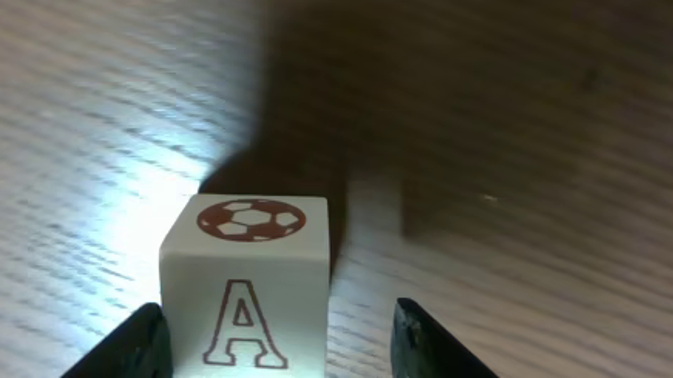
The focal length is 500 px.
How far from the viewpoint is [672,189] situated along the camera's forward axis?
0.382ft

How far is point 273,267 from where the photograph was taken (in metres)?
0.085

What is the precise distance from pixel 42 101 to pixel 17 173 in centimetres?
1.9

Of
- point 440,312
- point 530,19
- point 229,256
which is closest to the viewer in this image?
point 229,256

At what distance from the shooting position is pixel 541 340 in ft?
0.418

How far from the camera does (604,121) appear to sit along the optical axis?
0.111 meters

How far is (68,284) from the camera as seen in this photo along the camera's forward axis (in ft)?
0.389

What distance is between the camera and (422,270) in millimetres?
121

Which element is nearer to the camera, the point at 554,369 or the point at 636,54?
the point at 636,54

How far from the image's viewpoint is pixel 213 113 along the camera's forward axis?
107 millimetres

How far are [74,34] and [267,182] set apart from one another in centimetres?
5.3

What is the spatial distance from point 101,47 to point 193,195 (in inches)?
1.52

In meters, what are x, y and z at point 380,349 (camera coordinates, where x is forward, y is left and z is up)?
(0.127, -0.010, -0.039)

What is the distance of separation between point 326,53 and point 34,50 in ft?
0.210

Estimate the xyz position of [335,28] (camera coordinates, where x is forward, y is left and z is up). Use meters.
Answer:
(0.103, 0.000, 0.033)

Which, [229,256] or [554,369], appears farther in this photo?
[554,369]

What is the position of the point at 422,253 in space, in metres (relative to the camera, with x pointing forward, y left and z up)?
(0.119, -0.019, -0.015)

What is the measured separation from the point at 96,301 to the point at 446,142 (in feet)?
0.303

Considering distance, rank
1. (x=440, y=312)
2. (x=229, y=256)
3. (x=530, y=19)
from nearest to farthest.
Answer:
(x=229, y=256), (x=530, y=19), (x=440, y=312)

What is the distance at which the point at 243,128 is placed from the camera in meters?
0.108

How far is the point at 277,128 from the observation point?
0.109m
